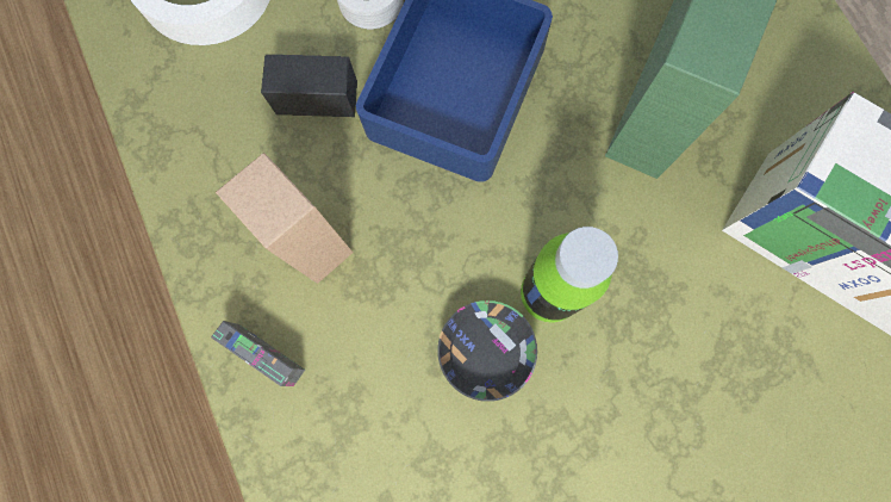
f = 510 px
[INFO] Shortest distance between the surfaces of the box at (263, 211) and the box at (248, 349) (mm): 55 millimetres
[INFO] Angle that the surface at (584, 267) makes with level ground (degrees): 0°
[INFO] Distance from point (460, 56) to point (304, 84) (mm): 123 millimetres
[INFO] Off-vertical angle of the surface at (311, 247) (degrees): 0°
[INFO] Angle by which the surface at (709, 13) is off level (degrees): 0°
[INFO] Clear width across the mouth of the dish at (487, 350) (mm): 65 millimetres
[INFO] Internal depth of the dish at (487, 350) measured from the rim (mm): 19 millimetres
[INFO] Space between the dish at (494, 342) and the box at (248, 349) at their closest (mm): 95 millimetres
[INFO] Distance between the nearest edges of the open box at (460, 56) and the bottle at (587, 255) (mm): 76 millimetres
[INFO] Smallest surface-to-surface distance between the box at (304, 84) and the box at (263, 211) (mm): 77 millimetres
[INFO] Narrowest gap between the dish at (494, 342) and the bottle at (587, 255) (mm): 9 millimetres
